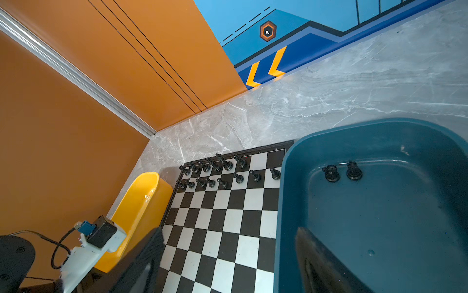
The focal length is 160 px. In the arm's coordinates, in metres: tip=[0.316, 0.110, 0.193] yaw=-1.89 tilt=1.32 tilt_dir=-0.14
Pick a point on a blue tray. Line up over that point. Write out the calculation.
Blue tray: pixel (379, 228)
Spot straight below the gripper: (311, 280)
Gap right in the image ≈ 0.089 m
Gap up in the image ≈ 0.037 m
Image right, in the arm's axes = (cos(yaw), sin(yaw)) = (cos(-1.89), sin(-1.89)) = (-0.314, -0.949)
Image up, in the arm's axes = (-sin(yaw), cos(yaw)) = (0.949, -0.314)
Move = gap right × image right + gap up × image up = 0.089 × (-0.314, -0.949) + 0.037 × (0.949, -0.314) = (0.007, -0.096) m
New position = tip + move = (0.316, 0.110) + (0.007, -0.096) = (0.323, 0.014) m
Length of the move = √(0.007² + (-0.096)²) = 0.096 m
Already lined up (within 0.02 m)? 0.096 ≥ 0.02, so no
